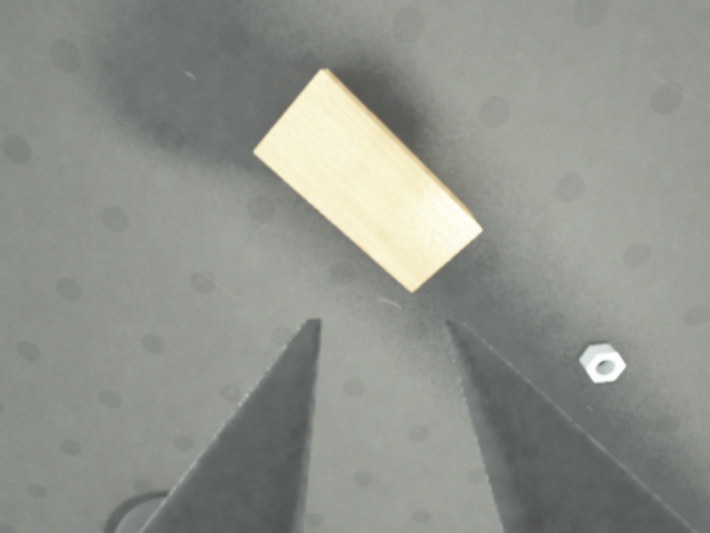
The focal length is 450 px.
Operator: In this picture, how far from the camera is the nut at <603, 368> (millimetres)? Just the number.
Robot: 229
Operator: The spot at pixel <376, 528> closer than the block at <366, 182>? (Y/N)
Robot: N
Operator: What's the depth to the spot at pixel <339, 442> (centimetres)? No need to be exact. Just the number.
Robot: 26
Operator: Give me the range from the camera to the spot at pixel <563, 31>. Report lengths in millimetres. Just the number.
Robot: 171
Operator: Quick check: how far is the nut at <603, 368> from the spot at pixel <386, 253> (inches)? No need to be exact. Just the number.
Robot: 5
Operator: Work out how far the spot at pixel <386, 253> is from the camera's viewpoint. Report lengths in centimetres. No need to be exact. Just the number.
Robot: 18
